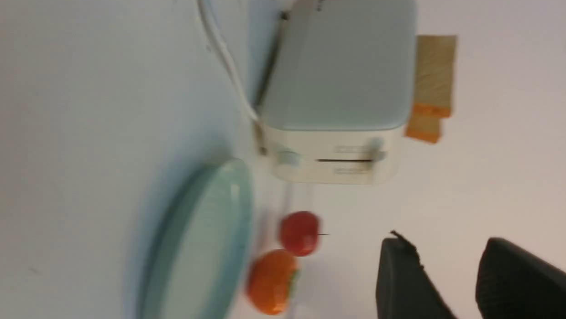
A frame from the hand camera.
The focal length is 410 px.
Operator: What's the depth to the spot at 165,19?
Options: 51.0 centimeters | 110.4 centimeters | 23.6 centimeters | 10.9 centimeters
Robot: 23.6 centimeters
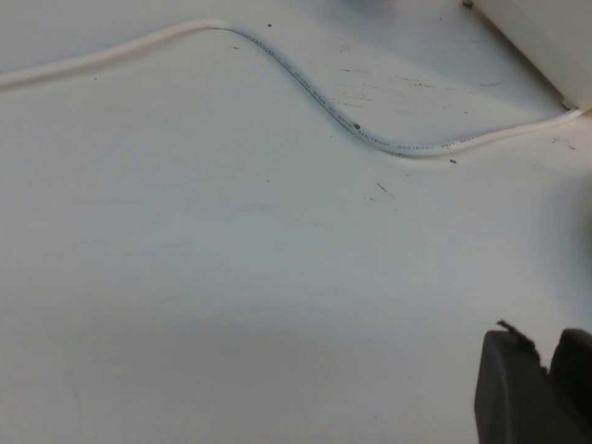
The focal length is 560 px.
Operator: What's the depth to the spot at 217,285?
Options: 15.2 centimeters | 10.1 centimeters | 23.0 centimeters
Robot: 23.0 centimeters
